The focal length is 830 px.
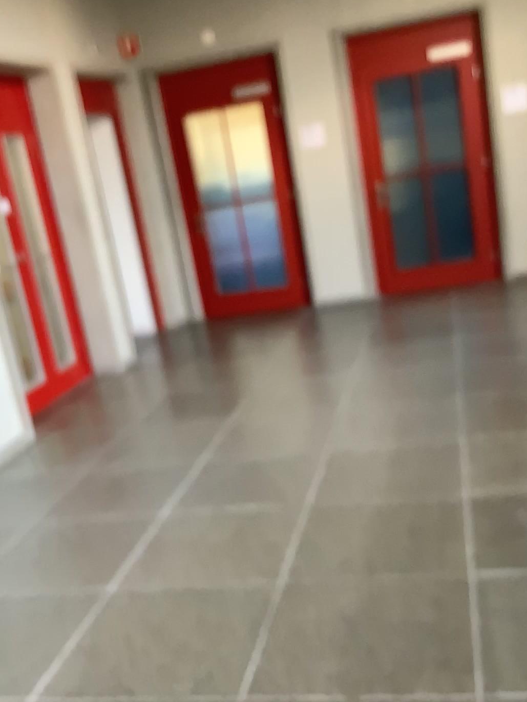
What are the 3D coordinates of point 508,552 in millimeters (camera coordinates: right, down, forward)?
(888, 732, 3005)

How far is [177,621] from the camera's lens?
2913 mm

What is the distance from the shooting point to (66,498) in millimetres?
4260

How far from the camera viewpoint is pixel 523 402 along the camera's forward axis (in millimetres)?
4548

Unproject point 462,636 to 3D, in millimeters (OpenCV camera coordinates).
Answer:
(615, 887, 2557)

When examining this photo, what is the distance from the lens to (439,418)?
449 cm

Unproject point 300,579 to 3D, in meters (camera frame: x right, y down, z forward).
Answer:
(0.14, 0.85, 3.07)

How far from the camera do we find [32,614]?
312cm

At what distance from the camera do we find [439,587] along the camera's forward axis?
9.37 ft

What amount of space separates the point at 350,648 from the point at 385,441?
179 cm

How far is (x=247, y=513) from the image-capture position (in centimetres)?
370

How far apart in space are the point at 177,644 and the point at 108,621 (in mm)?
345

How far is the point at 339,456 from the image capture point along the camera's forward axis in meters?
4.18

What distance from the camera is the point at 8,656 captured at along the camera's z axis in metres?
2.86
